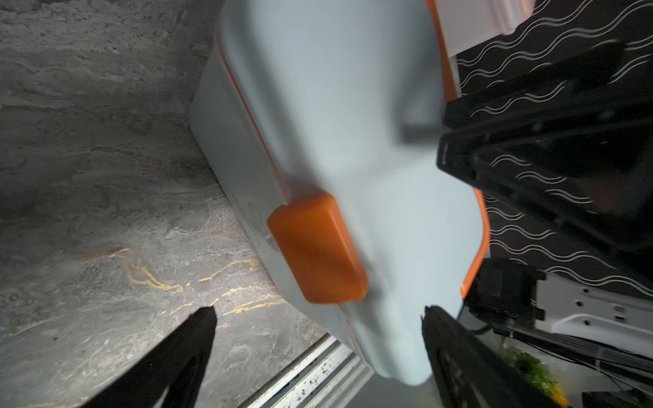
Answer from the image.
**What's the approach distance from the fingertips to the flipped-out orange latch at (307, 225), in cm? A rough figure will do.**
2

**how far up or down should you move the gripper, in its own frame, to line up on the flipped-out orange latch at (307, 225), in cm? A rough figure will do.**
3 up

